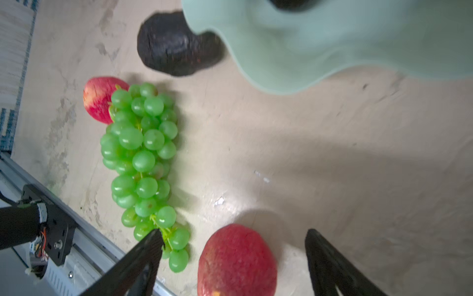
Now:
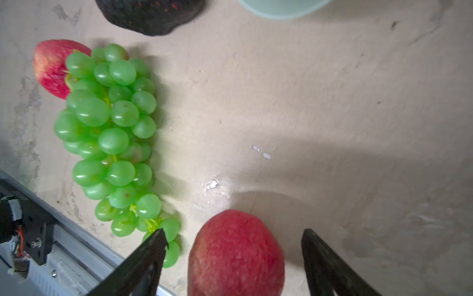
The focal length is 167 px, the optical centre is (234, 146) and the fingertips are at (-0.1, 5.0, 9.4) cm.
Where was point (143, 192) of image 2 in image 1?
[161, 204]
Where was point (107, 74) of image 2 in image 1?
[141, 106]
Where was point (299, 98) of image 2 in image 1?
[293, 135]
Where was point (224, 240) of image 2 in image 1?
[229, 247]
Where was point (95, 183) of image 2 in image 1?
[127, 195]
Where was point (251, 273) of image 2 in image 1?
[248, 274]
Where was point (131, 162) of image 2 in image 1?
[155, 178]
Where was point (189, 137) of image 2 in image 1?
[202, 159]
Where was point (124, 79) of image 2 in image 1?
[154, 112]
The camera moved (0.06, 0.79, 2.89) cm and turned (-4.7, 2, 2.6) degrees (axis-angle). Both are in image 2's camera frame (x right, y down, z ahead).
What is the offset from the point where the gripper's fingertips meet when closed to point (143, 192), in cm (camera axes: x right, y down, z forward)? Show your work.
Same point in image 1: (161, 204)
Lens distortion: small
With the camera's turn undone = (161, 204) rotated by (4.7, -2, -2.6) degrees = (158, 193)
Parallax in x = 158 - 143 = 15 px
Pixels from centre = 158 - 234 = -76 px
Depth = (focal length * move right - pixels from centre * move ahead) / parallax = (167 * 0.06 - (-76) * 2.89) / 15 = (10.02 - (-219.64)) / 15 = 229.66 / 15 = 15.3 cm
Right of the camera ≈ -8.3 cm
Down from the camera ≈ 4.0 cm
From the fingertips = (right, down, depth) - fingertips = (-8.3, 4.0, 15.3) - (-0.1, 5.0, 9.4) = (-8.2, -1.0, 5.9) cm
If I closed now, would that point be between the fingertips? no
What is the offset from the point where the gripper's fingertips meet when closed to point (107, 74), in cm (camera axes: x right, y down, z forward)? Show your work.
Same point in image 1: (141, 106)
Lens distortion: small
With the camera's turn undone = (141, 106) rotated by (4.7, -2, -2.6) degrees = (129, 95)
Parallax in x = 129 - 107 = 22 px
Pixels from centre = 129 - 234 = -105 px
Depth = (focal length * move right - pixels from centre * move ahead) / parallax = (167 * 0.06 - (-105) * 2.89) / 22 = (10.02 - (-303.45)) / 22 = 313.47 / 22 = 14.2 cm
Right of the camera ≈ -10.8 cm
Down from the camera ≈ -5.8 cm
From the fingertips = (right, down, depth) - fingertips = (-10.8, -5.8, 14.2) - (-0.1, 5.0, 9.4) = (-10.7, -10.8, 4.8) cm
If I closed now, would that point be between the fingertips? no
